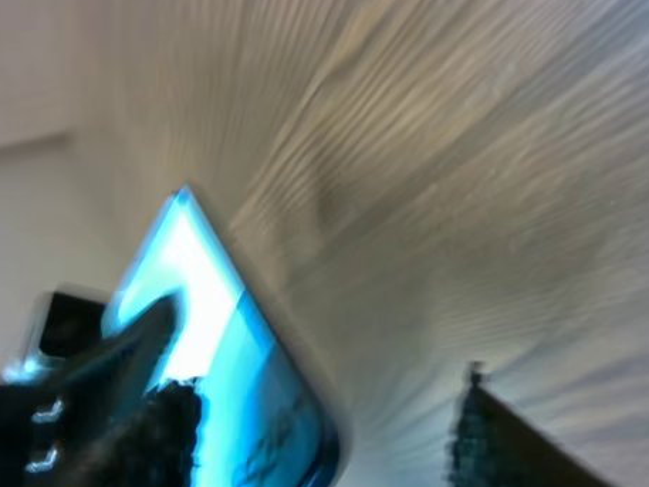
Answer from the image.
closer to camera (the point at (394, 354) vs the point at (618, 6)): The point at (618, 6).
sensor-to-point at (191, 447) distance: 87 mm.
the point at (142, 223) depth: 668 mm.
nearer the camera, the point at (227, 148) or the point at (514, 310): The point at (514, 310).
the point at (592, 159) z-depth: 150 mm.
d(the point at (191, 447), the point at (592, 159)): 146 mm.
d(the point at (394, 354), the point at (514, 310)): 107 mm.
